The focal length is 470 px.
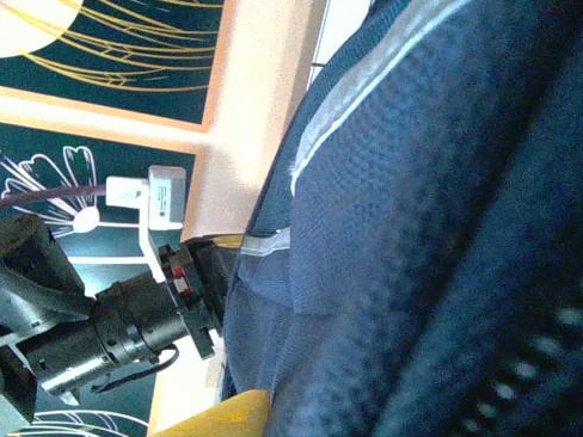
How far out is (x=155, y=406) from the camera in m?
0.789

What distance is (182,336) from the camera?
0.332 metres

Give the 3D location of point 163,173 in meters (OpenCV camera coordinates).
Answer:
(-0.086, -0.030, 0.316)

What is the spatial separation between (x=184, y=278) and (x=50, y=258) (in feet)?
0.276

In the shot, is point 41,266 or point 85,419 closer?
point 41,266

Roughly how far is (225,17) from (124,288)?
0.431 meters

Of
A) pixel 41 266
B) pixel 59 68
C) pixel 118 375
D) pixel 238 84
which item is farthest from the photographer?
pixel 238 84

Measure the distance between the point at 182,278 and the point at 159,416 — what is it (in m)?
0.587

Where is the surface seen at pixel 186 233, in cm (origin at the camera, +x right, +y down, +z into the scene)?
(-15.7, 2.3, 70.8)

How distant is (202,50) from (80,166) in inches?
8.72

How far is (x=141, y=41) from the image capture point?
0.600m

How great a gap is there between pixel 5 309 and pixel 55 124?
38.1cm

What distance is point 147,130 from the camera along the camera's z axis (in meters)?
0.638

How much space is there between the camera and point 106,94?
60.4cm

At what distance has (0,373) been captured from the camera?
29.0 cm

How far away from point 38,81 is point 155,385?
1.631ft

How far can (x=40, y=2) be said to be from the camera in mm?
545

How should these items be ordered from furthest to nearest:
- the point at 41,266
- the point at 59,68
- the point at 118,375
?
the point at 59,68 > the point at 118,375 > the point at 41,266

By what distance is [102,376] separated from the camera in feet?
1.050

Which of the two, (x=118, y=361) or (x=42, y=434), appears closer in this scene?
(x=118, y=361)

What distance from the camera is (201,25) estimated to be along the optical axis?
24.39 inches

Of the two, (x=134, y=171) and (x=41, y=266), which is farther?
(x=134, y=171)

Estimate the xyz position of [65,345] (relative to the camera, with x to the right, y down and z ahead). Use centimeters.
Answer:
(-15.1, 8.5, 30.7)
